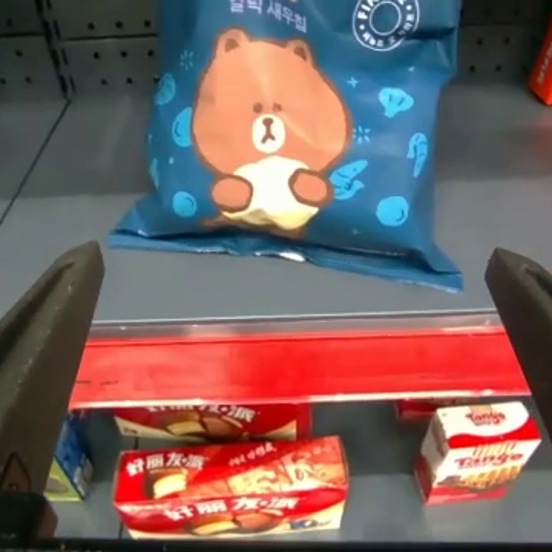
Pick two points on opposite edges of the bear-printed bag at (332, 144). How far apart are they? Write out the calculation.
Actual size ≈ 14.2 cm
Opposite edges: (149, 144), (433, 144)
Size in pixels = 433 - 149 = 284 px
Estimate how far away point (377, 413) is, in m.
0.609
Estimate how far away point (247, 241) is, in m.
0.281
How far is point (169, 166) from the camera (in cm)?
25.0
